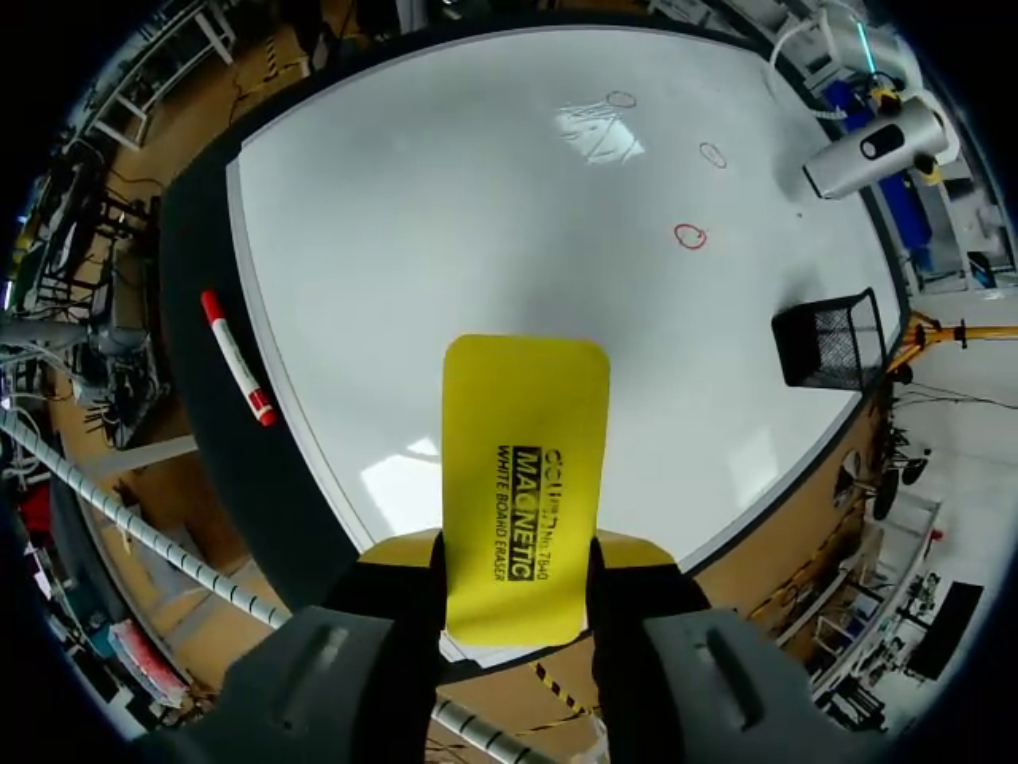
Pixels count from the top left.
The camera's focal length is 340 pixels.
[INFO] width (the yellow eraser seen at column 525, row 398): 47 mm
